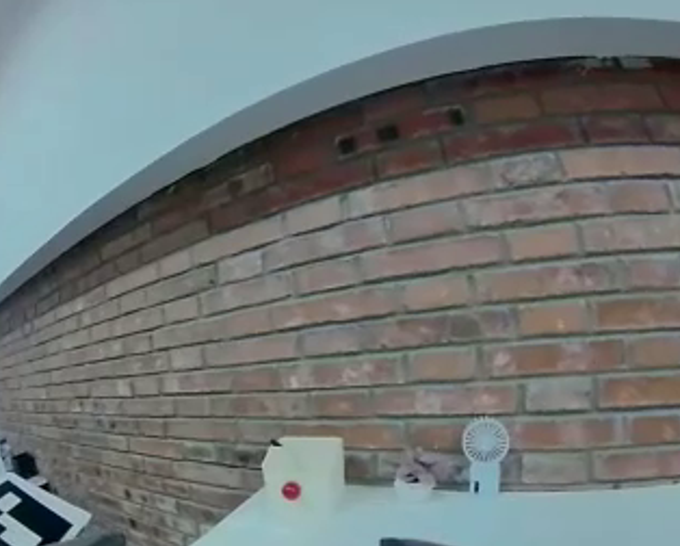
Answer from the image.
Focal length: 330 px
the spot at (306,319) distance from viewpoint: 59.3 cm.
camera range to the spot at (455,263): 53.4 cm.
the spot at (358,139) observed depth: 60.7 cm.
range the spot at (128,167) to the spot at (306,319): 47.7 cm.
the spot at (243,458) depth from viewpoint: 58.8 cm.
